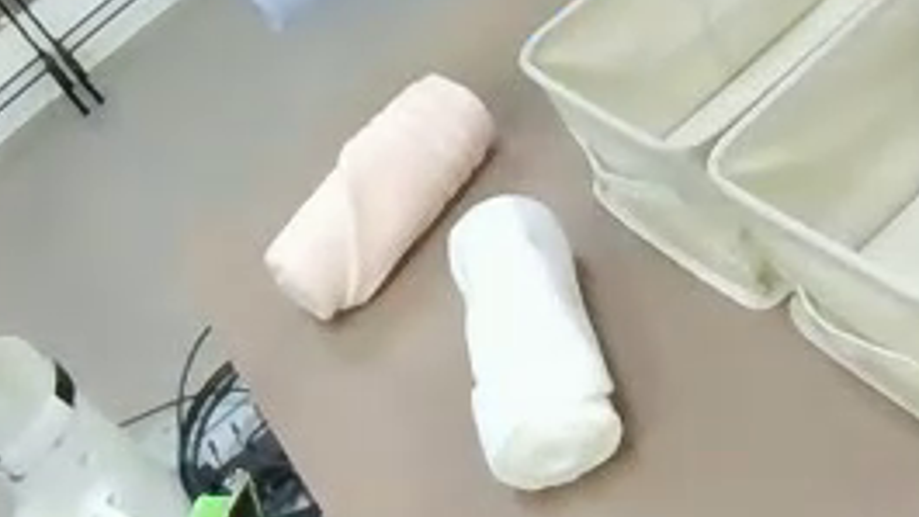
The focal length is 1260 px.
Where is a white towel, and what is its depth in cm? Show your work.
Pixel: (549, 421)
Edge pixels: (472, 358), (592, 324)
Span in pixels = sqrt((592 - 472)**2 + (358 - 324)**2) = 125 px
True span ~ 7.8 cm
Depth = focal length * true span / span in pixels = 1260 * 7.8 / 125 = 78.6 cm
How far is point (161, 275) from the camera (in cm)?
298.1
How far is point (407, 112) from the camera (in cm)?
103.0
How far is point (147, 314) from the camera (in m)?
2.87
